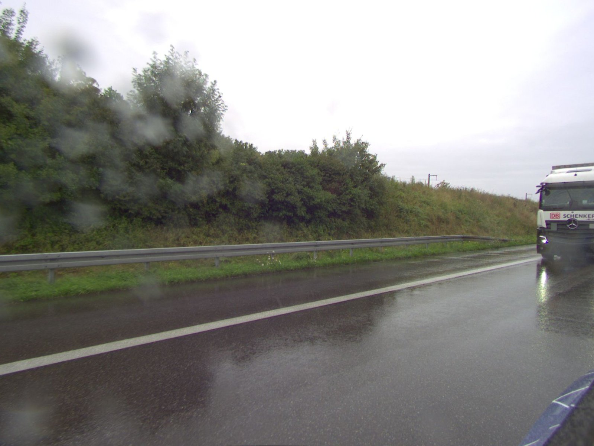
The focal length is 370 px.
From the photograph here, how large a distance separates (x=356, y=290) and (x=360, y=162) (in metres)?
7.00

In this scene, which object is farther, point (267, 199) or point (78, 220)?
point (267, 199)

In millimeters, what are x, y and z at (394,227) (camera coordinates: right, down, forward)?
(5832, 262, 22669)

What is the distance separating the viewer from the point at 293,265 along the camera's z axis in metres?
11.3

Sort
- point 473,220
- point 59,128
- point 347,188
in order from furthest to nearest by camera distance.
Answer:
point 473,220 → point 347,188 → point 59,128

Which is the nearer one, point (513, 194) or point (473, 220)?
point (473, 220)

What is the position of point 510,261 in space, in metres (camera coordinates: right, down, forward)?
(8.08, 1.39, 14.72)

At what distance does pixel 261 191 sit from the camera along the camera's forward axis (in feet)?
49.4

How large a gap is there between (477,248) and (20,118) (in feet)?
70.2

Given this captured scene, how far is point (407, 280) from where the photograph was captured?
9.45 meters

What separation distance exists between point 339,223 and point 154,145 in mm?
9389

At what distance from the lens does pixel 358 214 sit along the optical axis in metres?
19.8

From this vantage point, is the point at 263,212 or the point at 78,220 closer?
the point at 78,220

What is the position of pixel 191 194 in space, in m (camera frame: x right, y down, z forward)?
(-4.29, -1.13, 14.65)

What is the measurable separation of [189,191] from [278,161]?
180 inches

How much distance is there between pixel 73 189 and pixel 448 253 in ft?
53.8

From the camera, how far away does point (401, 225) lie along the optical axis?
2313 centimetres

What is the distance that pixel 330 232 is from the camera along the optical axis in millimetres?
18527

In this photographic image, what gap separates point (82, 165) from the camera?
11.1m

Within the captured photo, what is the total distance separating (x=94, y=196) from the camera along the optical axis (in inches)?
473

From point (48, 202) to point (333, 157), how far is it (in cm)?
1376

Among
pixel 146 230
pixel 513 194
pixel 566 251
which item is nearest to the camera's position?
pixel 146 230

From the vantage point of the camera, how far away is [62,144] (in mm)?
10744
